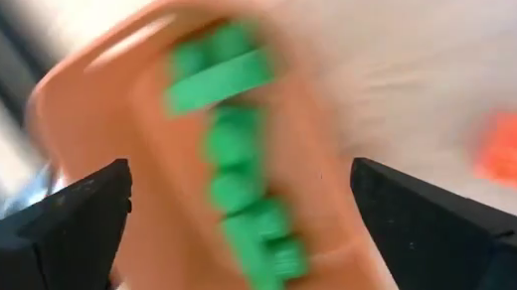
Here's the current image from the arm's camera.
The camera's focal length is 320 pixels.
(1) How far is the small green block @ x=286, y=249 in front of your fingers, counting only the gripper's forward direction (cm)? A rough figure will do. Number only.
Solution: 7
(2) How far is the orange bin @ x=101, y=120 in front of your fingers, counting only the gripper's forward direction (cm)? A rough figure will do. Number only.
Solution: 10
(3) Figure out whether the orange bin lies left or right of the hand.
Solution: left
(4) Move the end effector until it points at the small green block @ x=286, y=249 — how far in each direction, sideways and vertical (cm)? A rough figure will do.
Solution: right by 4 and down by 9
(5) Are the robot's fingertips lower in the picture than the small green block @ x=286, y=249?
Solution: no
